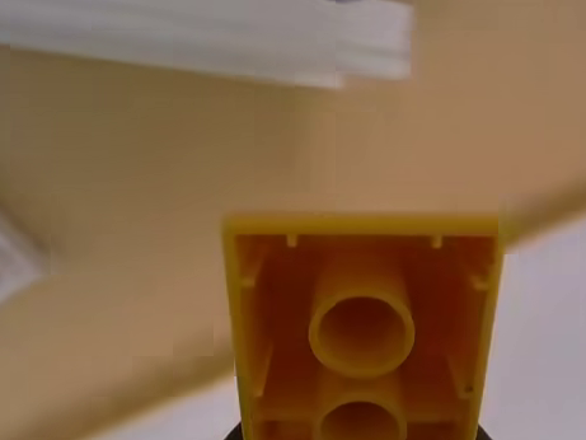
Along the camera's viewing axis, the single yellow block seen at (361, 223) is 6.4 cm out.
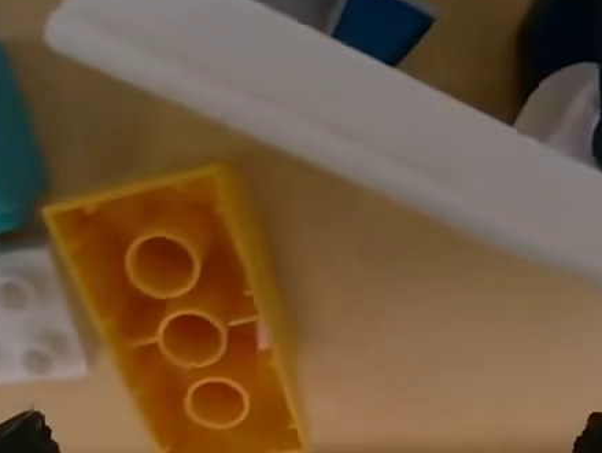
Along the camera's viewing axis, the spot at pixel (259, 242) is 11.9 cm out.
